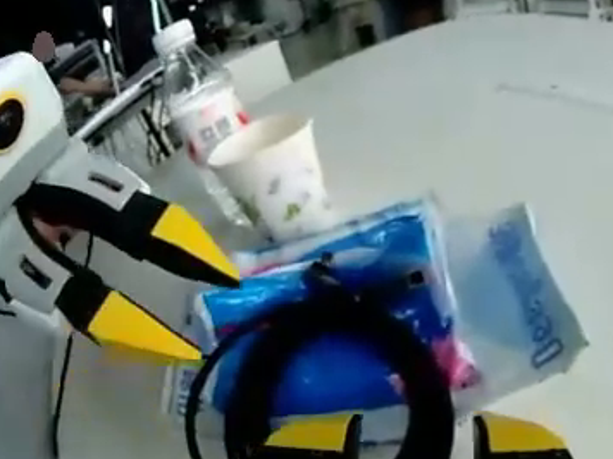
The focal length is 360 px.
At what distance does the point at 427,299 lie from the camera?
14.0 centimetres

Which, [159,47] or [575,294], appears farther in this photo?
[159,47]

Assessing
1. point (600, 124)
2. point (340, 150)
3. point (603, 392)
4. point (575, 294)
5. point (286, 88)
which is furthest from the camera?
point (286, 88)

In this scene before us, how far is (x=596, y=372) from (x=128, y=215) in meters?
0.223

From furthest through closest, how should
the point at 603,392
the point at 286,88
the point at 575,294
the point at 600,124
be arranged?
the point at 286,88 → the point at 600,124 → the point at 575,294 → the point at 603,392

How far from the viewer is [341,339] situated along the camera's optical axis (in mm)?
156

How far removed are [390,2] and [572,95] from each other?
3390 mm

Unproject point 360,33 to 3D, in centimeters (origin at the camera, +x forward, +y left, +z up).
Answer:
(408.3, -52.9, 246.7)

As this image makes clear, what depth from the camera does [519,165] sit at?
23.3 centimetres

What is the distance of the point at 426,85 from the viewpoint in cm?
43.5

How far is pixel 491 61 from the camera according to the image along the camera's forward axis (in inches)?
17.63

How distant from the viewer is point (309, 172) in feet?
0.724

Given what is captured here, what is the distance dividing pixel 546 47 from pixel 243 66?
173.8 cm

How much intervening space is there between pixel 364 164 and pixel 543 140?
157 millimetres

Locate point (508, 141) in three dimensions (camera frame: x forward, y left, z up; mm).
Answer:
(262, -163, 77)

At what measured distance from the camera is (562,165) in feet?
0.703

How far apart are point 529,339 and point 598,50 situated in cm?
55.8

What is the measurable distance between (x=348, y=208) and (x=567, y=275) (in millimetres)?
162

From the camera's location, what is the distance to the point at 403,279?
0.149 metres

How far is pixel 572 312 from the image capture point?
0.347 ft

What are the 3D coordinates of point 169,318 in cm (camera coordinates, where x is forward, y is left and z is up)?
(25.9, 10.7, -6.4)

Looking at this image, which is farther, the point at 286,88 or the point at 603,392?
the point at 286,88

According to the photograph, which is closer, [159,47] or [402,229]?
[402,229]
